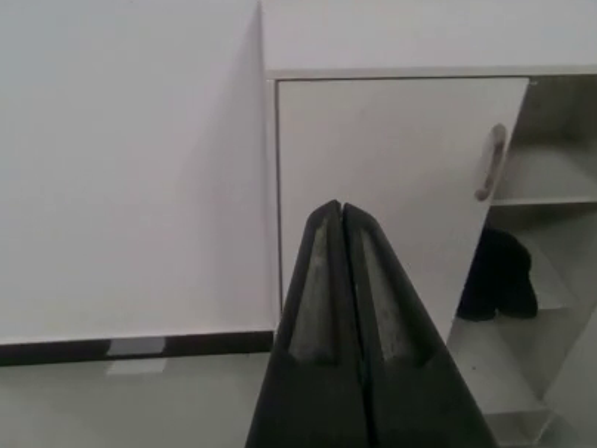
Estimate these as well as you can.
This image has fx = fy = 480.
- how far apart the spot at pixel <70, 219> and the spot at pixel <157, 300>
In m, please. A rough figure will do.
- My estimate is 0.22 m.
- does the spot at pixel <170, 121> sit further than 1.6 m away from the lens
- No
- I want the one farther from the camera, the spot at pixel <70, 219> or the spot at pixel <76, 67>.
- Farther: the spot at pixel <70, 219>
- What is the direct line distance between the spot at pixel <5, 65> and the spot at pixel <170, 121> (m)? A rough figure will do.
- It's about 0.21 m.
